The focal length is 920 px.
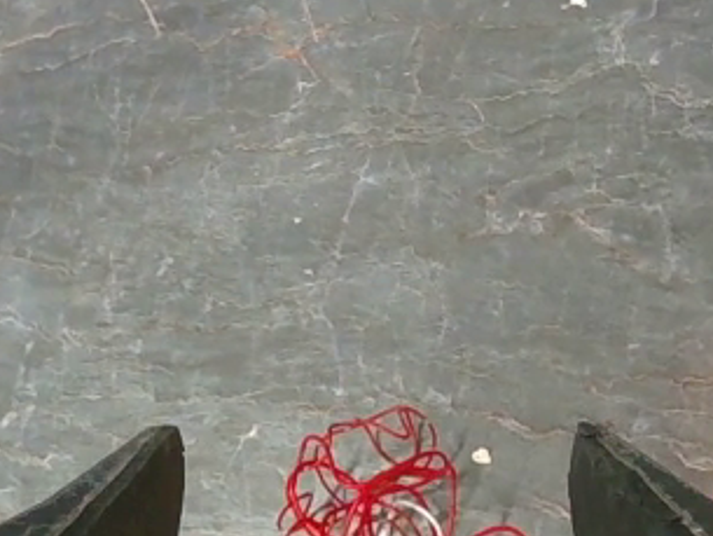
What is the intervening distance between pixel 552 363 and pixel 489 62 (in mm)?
140

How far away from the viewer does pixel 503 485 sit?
340mm

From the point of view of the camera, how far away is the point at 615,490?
0.119 m

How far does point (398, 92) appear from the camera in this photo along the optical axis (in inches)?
16.47

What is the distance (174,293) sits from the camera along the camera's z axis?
16.54 inches

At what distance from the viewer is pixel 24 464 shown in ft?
1.359

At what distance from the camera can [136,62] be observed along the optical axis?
18.76 inches

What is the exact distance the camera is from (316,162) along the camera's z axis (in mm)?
419

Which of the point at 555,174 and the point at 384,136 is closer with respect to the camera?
the point at 555,174

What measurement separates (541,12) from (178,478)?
0.319 m

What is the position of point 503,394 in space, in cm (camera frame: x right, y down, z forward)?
(5.8, 4.9, 35.3)

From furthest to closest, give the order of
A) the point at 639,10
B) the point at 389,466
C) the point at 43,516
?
the point at 639,10, the point at 389,466, the point at 43,516

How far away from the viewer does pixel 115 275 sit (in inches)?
17.10

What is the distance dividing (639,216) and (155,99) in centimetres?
24.3

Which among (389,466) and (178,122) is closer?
(389,466)

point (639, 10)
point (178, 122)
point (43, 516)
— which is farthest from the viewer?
point (178, 122)

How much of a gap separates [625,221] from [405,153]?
0.330ft

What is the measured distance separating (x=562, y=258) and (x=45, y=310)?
244 mm

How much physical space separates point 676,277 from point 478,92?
0.121m

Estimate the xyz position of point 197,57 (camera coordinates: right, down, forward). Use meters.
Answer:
(-0.078, -0.103, 0.464)

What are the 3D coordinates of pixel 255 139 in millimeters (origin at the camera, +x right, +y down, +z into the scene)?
(-47, -59, 435)

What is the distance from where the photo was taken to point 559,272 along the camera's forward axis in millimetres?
364
